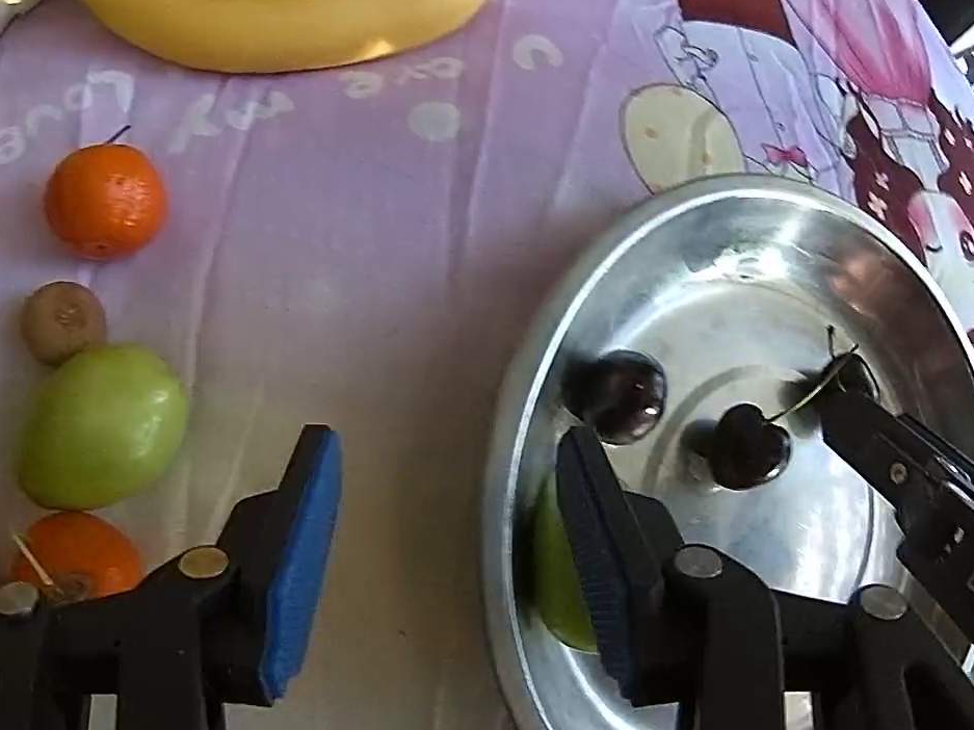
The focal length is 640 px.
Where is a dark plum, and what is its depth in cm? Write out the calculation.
Location: (620, 393)
Edge pixels: (613, 350), (613, 444)
Span in pixels = 444 - 350 = 94 px
Real span ~ 2.8 cm
Depth = focal length * real span / span in pixels = 640 * 2.8 / 94 = 19.1 cm
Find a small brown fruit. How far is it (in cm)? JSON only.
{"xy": [63, 320], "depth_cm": 15.1}
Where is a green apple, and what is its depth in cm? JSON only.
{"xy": [102, 424], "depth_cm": 13.7}
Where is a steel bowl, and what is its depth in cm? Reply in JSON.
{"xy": [916, 284], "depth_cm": 21.1}
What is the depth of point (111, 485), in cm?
13.8
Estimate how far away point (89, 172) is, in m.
0.15
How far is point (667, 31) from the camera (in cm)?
26.8
